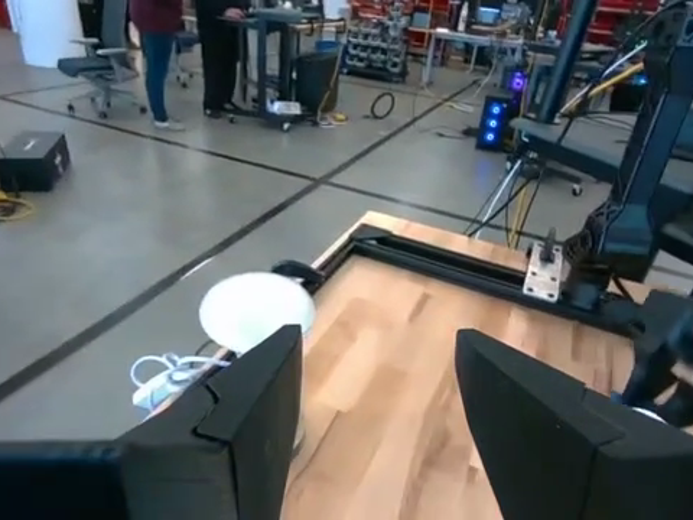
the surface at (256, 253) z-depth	2.43 metres.
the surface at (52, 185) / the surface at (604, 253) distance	3.08 metres.
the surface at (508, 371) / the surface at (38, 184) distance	3.30 metres.
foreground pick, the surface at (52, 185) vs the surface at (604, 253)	The surface at (604, 253).
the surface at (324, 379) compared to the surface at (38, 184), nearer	The surface at (324, 379).
